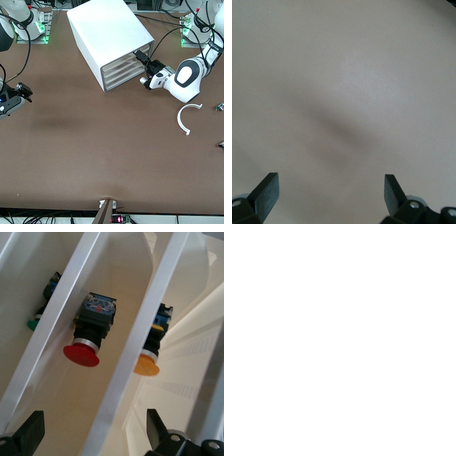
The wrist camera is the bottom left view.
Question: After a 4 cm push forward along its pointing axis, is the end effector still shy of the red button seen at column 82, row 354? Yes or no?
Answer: no

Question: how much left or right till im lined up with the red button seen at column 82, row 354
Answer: From here, 0.6 in to the left.

